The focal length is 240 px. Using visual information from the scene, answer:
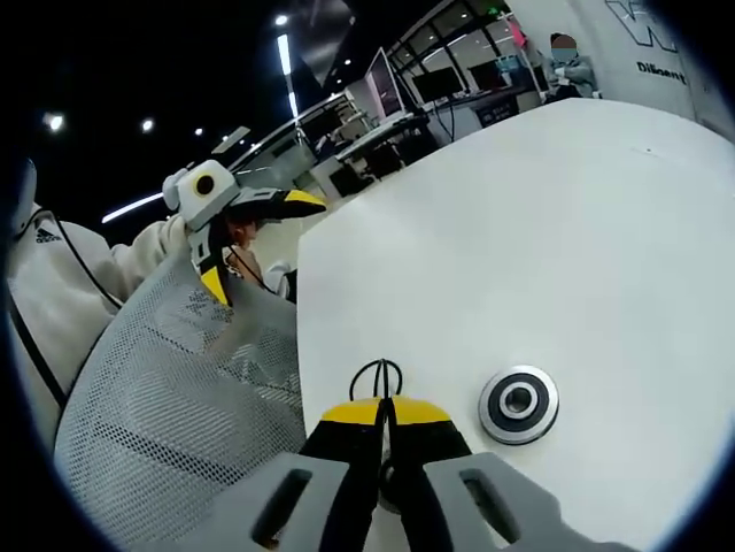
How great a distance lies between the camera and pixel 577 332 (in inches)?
4.36

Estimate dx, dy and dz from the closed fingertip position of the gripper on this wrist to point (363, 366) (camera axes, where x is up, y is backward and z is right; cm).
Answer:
(-0.5, -6.0, -1.6)

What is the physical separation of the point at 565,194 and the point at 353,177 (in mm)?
3775

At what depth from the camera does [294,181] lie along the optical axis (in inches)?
177.75

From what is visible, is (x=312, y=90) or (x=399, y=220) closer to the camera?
(x=399, y=220)

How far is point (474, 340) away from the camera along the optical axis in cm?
15.1

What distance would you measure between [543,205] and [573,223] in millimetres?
49

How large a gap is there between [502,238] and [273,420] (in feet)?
0.889

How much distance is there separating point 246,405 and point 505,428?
199 mm

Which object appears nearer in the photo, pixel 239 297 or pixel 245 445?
pixel 245 445

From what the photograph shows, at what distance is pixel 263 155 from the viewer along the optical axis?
4274mm

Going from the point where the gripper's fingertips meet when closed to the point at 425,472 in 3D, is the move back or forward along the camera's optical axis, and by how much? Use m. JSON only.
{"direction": "back", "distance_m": 0.077}

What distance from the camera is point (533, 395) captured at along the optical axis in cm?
8.8

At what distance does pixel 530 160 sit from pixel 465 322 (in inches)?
12.18

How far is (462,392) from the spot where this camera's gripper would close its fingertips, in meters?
0.047

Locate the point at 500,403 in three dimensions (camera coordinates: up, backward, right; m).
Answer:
(-0.058, -0.095, 0.058)

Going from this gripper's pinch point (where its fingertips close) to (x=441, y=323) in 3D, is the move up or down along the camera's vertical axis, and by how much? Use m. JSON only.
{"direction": "up", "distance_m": 0.031}

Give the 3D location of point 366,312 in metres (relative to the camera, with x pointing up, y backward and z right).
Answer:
(-0.029, -0.232, -0.011)

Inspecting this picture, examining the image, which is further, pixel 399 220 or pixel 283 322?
pixel 399 220

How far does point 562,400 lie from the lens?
0.299ft

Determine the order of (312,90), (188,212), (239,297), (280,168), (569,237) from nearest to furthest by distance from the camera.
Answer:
(569,237) → (188,212) → (239,297) → (312,90) → (280,168)

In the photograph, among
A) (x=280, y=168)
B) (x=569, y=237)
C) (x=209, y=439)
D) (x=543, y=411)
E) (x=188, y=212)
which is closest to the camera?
(x=543, y=411)

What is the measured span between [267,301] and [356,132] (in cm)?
428.6

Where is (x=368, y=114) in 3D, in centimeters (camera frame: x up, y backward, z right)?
(317.7, -381.8, -19.6)

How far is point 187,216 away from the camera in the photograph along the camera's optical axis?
0.673 feet

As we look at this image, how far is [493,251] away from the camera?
0.666 feet

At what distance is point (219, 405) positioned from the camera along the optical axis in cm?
15.1
